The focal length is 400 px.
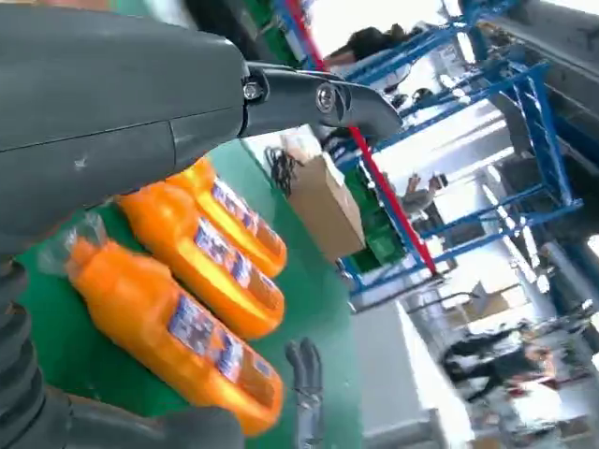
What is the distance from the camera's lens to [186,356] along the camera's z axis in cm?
36.1

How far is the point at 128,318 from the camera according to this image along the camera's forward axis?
1.100ft

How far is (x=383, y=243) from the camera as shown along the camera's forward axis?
2.795 m

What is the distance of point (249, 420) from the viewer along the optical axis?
0.401m

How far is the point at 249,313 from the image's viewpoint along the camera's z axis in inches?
19.43

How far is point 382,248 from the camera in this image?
9.200 feet

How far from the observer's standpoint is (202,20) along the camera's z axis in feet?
2.976

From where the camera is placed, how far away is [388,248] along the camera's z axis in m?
2.807

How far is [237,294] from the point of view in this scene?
481 millimetres
